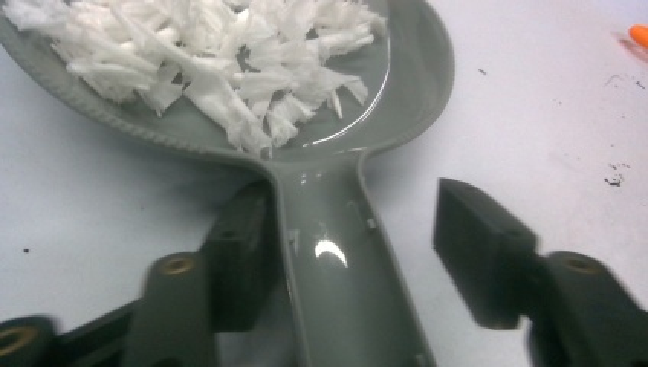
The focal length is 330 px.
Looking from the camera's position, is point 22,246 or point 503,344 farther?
point 503,344

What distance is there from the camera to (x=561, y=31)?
0.858ft

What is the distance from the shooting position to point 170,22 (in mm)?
107

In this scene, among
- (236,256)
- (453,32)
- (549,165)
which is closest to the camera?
(236,256)

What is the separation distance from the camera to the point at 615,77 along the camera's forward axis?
24.9 centimetres

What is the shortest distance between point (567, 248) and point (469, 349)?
77 millimetres

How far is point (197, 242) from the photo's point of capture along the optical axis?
115 mm

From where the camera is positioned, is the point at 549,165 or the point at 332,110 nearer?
the point at 332,110

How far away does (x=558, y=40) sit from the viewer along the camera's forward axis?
253 millimetres

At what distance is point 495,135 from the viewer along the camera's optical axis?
0.18 m

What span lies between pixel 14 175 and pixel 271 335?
0.10 m

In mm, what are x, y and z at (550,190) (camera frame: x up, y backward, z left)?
(-3, -172, -118)

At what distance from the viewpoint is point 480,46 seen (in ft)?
0.72

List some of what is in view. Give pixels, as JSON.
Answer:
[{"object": "grey dustpan", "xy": [367, 115]}]

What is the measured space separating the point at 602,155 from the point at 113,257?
0.839ft

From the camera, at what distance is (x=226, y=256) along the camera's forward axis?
6.7cm

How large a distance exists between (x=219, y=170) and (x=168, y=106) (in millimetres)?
28

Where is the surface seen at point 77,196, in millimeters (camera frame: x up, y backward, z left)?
(-4, -112, 84)
